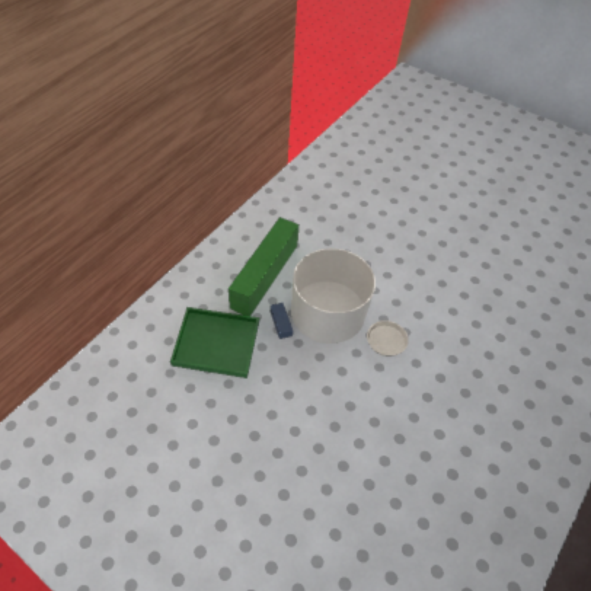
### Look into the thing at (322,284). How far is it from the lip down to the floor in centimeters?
approximately 7.5 centimetres

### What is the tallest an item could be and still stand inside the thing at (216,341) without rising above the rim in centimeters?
approximately 1.0 centimetres

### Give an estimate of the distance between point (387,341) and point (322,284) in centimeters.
approximately 13.8 centimetres

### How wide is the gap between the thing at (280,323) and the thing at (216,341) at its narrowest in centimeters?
approximately 2.1 centimetres

